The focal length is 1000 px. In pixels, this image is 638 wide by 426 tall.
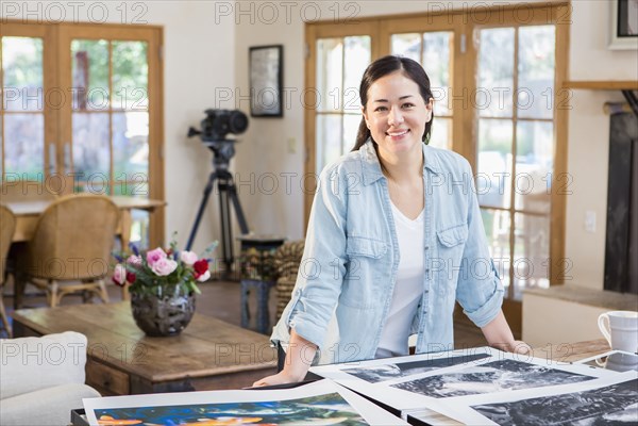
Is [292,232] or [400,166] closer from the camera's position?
[400,166]

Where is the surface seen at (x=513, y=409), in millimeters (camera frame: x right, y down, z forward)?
(314, 318, 1626)

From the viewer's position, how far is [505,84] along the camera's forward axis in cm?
636

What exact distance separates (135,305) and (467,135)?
10.2ft

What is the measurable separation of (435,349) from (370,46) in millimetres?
5241

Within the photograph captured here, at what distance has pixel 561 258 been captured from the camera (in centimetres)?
600

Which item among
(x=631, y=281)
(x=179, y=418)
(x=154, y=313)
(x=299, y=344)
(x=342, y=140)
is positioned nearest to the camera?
(x=179, y=418)

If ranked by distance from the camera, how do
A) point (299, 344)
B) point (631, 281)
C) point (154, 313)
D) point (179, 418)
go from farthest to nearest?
point (631, 281), point (154, 313), point (299, 344), point (179, 418)

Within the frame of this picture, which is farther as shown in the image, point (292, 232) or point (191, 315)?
point (292, 232)

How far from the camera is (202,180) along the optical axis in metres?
8.69

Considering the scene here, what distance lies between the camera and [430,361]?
2.00m

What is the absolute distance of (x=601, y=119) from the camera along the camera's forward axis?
5.68 meters

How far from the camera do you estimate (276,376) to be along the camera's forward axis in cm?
196

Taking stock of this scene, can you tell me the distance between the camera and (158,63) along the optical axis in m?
8.39

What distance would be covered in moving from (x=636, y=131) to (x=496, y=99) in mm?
1147

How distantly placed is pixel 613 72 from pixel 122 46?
425cm

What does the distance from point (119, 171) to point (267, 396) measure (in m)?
6.76

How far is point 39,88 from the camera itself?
25.7 feet

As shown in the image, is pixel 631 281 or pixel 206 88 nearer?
pixel 631 281

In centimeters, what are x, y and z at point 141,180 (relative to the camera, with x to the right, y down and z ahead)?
(-148, -27, 841)

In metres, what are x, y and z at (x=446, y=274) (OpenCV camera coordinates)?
(0.29, 0.14, 2.28)

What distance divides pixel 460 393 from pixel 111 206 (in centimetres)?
500

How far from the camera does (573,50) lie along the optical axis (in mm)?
5754
